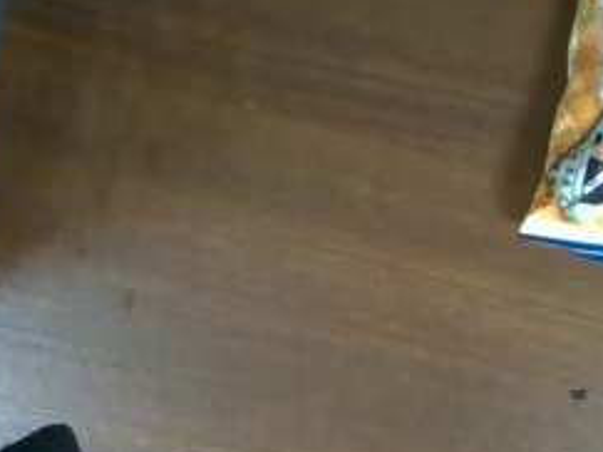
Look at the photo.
Is the gap between the camera and point (527, 304) smaller than 40in? -> Yes
In this picture, how far from the camera is point (13, 371), in inches? Just the number. -> 16.6
What's the depth to point (281, 207), in inches? Just the number. -> 15.4
Could you estimate how far point (296, 425) is from the camera, in inches? Just the number. -> 15.6
